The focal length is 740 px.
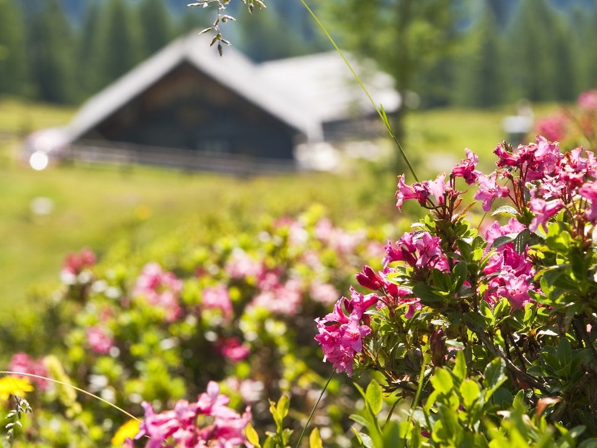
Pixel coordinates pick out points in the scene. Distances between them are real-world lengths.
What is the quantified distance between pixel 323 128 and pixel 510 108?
27.1m

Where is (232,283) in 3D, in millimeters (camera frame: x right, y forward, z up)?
(-341, 3899, -311)

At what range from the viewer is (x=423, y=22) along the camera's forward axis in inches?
527

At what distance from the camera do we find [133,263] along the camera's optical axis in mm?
5679

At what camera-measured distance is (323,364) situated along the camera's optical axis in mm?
3576

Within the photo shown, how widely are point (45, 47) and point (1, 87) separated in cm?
674

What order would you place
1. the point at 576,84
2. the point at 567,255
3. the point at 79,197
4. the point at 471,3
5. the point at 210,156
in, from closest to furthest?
1. the point at 567,255
2. the point at 471,3
3. the point at 79,197
4. the point at 210,156
5. the point at 576,84

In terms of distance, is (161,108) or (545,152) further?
(161,108)

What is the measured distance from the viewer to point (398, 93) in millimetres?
13901

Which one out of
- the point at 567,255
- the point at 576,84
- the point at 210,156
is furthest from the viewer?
the point at 576,84

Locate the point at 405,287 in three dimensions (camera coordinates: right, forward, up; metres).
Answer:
(0.20, 1.35, -0.12)

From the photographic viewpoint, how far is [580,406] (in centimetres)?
136

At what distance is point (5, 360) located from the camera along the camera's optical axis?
19.4ft

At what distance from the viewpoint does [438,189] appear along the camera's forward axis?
53.3 inches

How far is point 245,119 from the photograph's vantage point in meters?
27.6

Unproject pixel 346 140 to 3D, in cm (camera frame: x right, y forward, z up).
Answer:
(188, 2896, 327)

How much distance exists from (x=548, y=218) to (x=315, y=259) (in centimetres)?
274

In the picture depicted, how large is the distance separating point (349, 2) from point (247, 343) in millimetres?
10972

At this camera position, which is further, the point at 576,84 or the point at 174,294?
the point at 576,84

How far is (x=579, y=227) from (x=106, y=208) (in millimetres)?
18159

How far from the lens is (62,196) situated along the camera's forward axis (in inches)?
790

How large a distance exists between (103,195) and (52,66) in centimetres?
4628
